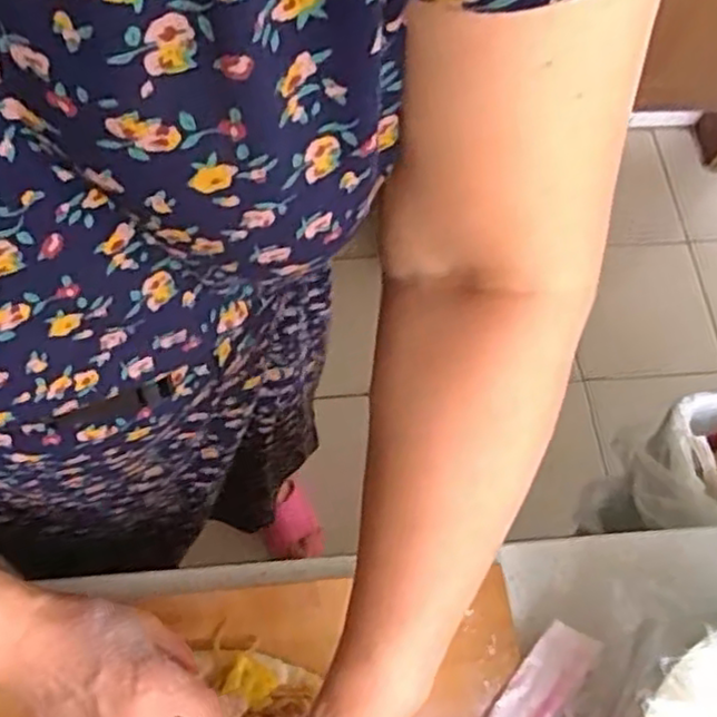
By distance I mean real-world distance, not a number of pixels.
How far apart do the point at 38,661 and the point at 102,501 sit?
4.56 inches

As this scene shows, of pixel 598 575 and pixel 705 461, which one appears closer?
pixel 598 575

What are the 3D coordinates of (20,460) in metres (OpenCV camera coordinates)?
(-0.159, 0.048, 0.339)

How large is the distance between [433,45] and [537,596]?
0.402m

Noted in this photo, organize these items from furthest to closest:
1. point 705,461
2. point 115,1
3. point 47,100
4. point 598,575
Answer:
1. point 705,461
2. point 598,575
3. point 47,100
4. point 115,1

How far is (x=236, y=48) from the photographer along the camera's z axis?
188 mm

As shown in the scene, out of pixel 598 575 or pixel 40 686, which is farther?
pixel 598 575

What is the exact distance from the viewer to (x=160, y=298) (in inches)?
11.05

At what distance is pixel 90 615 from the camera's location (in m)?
0.372

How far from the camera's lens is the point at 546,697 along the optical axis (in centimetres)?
48.1

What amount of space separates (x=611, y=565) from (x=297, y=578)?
0.725ft

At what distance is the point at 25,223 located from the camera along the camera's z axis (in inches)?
8.99

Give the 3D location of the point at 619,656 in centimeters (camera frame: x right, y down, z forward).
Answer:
(17.1, 19.6, 49.2)

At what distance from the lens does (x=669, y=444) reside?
692 mm

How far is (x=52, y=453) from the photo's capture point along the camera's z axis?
34.2 centimetres

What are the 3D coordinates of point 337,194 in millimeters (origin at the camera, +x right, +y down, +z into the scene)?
(-7, -51, 251)

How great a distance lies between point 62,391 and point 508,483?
184 mm

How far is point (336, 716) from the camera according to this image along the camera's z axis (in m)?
0.337

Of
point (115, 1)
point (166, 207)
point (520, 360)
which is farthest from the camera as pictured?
point (520, 360)

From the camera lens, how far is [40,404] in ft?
0.920

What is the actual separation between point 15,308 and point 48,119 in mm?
70

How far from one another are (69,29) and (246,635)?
39.2 cm
